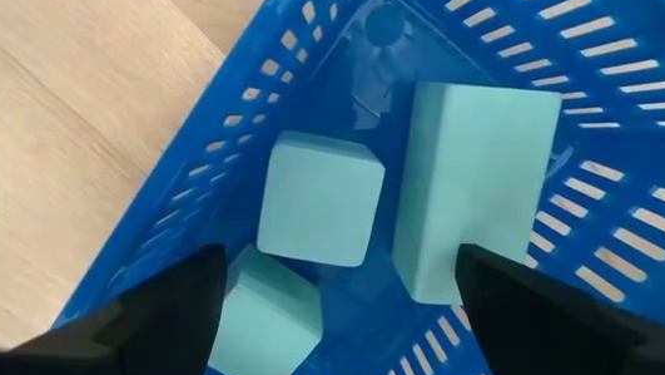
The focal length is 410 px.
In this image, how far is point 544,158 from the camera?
0.110m

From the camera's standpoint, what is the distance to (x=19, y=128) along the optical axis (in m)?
0.123

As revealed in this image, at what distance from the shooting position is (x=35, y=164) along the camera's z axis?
0.414ft

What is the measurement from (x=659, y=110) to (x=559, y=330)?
0.255 ft

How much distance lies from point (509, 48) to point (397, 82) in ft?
0.109

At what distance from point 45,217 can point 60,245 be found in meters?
0.011

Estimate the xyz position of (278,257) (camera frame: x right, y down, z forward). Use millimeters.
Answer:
(-19, 25, 145)

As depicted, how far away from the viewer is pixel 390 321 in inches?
6.02

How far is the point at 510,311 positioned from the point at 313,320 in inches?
2.51

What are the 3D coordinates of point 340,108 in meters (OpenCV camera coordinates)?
(0.002, -0.025, 0.131)

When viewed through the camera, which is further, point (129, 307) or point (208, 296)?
point (208, 296)

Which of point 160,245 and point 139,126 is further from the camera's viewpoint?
point 139,126

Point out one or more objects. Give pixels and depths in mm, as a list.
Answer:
- blue tray [610,87]: 114 mm

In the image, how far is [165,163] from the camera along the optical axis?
0.078 m

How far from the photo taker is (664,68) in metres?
0.099

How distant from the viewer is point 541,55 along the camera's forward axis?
0.387 ft

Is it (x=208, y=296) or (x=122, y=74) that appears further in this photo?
(x=122, y=74)

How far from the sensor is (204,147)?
0.274 ft
